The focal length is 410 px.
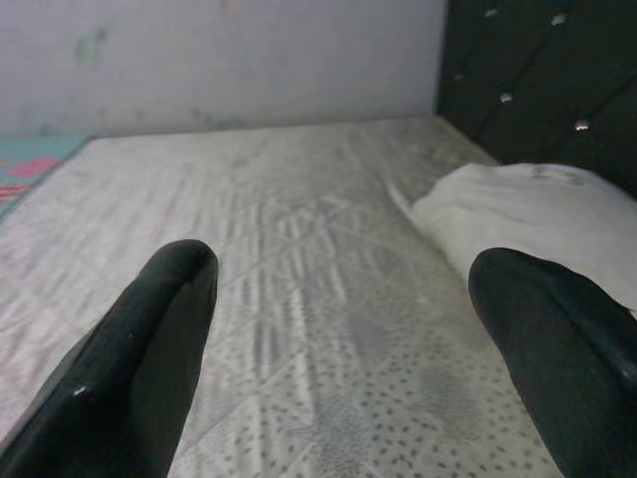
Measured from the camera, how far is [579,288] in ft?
0.24

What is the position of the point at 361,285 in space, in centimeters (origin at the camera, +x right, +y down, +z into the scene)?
(6.6, 7.6, 67.2)

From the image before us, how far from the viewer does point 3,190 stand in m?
0.99

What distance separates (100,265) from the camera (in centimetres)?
73.0

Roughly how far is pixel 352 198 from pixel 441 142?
0.41 m

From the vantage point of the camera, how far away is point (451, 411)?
480mm

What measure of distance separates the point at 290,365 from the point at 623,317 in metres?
0.50

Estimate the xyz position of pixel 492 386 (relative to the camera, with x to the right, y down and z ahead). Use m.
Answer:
(0.216, 0.187, 0.511)

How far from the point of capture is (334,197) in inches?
36.27

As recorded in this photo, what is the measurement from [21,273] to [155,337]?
0.83 m

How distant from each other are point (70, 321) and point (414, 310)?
527 millimetres

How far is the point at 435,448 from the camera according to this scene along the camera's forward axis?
0.44 meters

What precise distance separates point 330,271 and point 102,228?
49.6cm

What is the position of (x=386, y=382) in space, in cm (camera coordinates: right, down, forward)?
(8.2, 18.2, 51.3)

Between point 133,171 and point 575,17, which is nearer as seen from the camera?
point 575,17

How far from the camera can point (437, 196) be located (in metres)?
0.74

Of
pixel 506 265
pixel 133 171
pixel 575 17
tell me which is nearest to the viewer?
pixel 506 265

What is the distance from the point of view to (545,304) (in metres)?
0.07

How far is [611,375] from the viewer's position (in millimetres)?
61

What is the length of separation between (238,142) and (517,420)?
3.369 feet

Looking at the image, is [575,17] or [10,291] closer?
[10,291]

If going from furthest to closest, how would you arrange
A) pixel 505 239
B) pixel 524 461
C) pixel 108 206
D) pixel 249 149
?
1. pixel 249 149
2. pixel 108 206
3. pixel 505 239
4. pixel 524 461

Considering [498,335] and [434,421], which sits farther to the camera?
[434,421]
